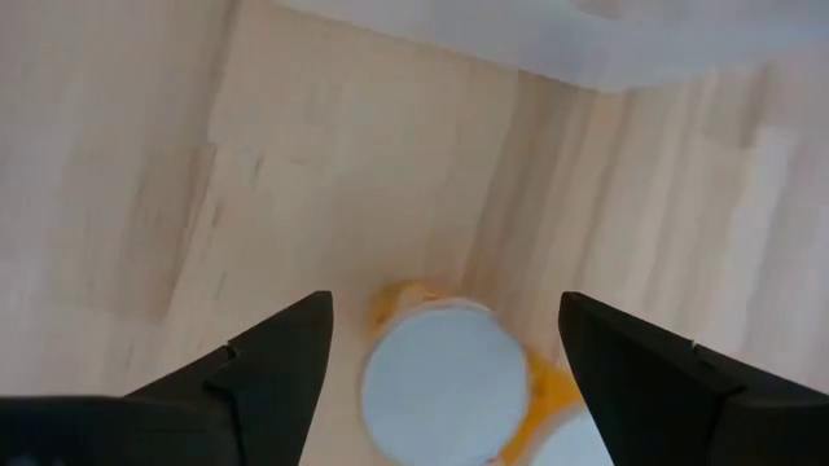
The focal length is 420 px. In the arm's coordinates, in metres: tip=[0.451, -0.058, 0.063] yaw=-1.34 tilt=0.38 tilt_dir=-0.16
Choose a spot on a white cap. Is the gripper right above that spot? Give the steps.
White cap: pixel (444, 377)
Spot straight below the gripper: (453, 306)
Gap right in the picture ~ -0.002 m
Gap up in the picture ~ -0.018 m
Picture right, in the arm's axes = (cos(yaw), sin(yaw)) = (cos(-1.34), sin(-1.34)) = (0.229, -0.973)
Picture up, in the arm's axes = (-sin(yaw), cos(yaw)) = (0.973, 0.229)
Move = gap right * picture right + gap up * picture up = -0.002 * (0.229, -0.973) + (-0.018) * (0.973, 0.229) = (-0.018, -0.002) m
New position = tip + move = (0.451, -0.058) + (-0.018, -0.002) = (0.433, -0.060) m
Distance to move = sqrt((-0.018)**2 + (-0.002)**2) = 0.018 m
Lined up (within 0.02 m)? 0.018 < 0.02, so yes
